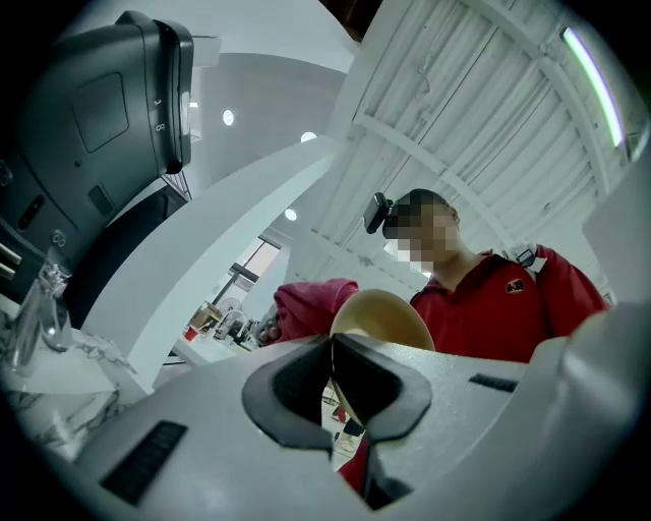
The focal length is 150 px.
Q1. What's the range from the camera to the spot at (270,120), in feet?
A1. About 6.4 ft

Q2. Can you estimate how far the spot at (467,227) is from the spot at (270,120), in feet?
A2. About 11.2 ft

Q3. How far is the spot at (294,245) from me, looking through this camera, in feet?
A3. About 10.0 ft

Q4. Give me the depth of the spot at (467,227). In feet, please.
A4. About 5.4 ft

Q5. Need to know if the spot at (324,153) is further from the camera than the spot at (258,297).
A5. No

Q6. depth of the spot at (410,185)
In feet, please.
A6. About 5.3 ft

Q7. How far into the scene is the spot at (374,345), counting from the camera, in feet?
A7. About 0.3 ft

